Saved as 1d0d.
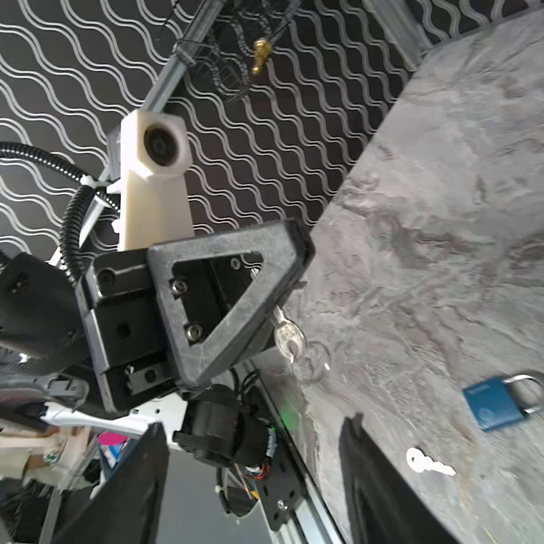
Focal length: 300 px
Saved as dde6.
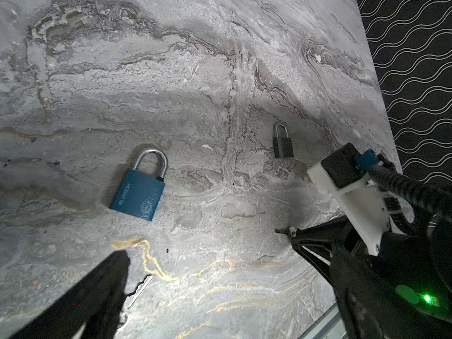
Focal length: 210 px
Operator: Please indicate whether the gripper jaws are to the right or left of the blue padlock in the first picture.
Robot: left
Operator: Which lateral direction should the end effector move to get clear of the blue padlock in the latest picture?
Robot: right
